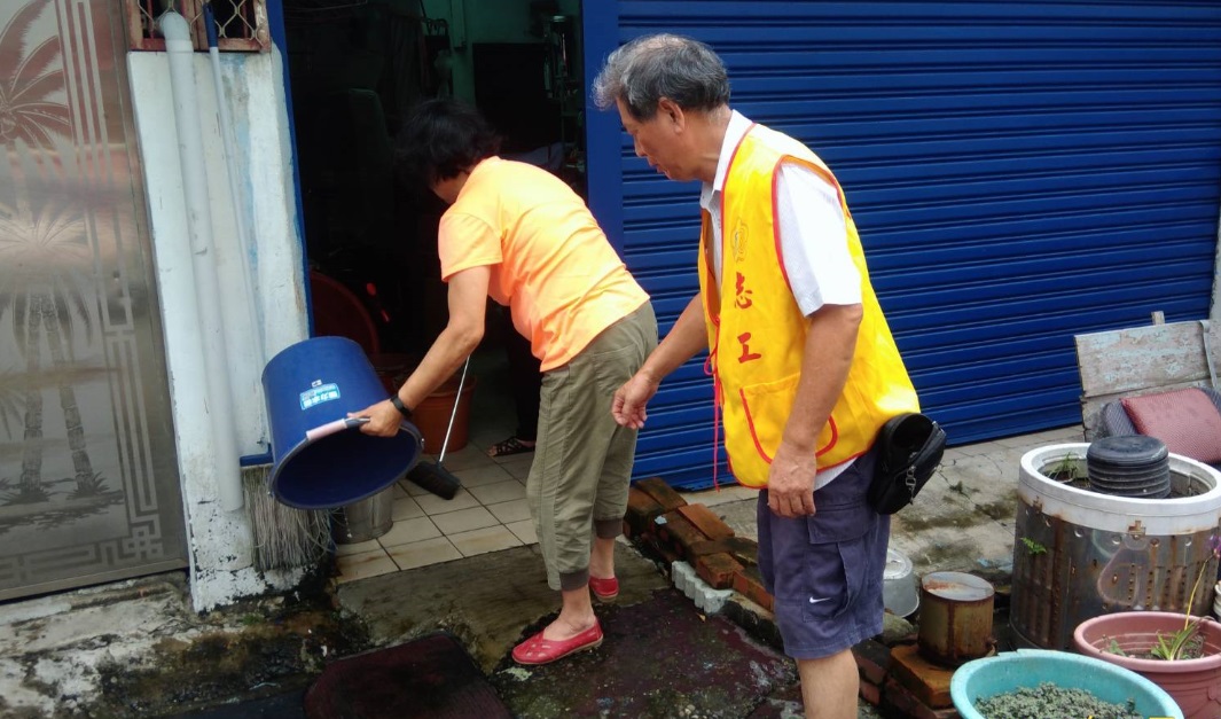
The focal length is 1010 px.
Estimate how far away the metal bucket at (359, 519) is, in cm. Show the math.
Opposite edges: (332, 534), (393, 508)
Actual size ≈ 30.6 cm
Apparent size = √((393 - 332)² + (534 - 508)²) = 66 px
Distance from the camera = focal length · actual size / apparent size = 1010 · 30.6 / 66 = 468.3 cm
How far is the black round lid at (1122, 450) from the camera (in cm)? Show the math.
Opposite edges: (1086, 453), (1167, 449)
Actual size ≈ 27.2 cm
Apparent size = √((1167 - 1086)² + (453 - 449)²) = 81 px
Distance from the camera = focal length · actual size / apparent size = 1010 · 27.2 / 81 = 339.2 cm
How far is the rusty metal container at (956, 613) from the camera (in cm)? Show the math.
Opposite edges: (956, 571), (956, 667)
Actual size ≈ 30.3 cm
Apparent size = 667 - 571 = 96 px
Distance from the camera = focal length · actual size / apparent size = 1010 · 30.3 / 96 = 318.8 cm
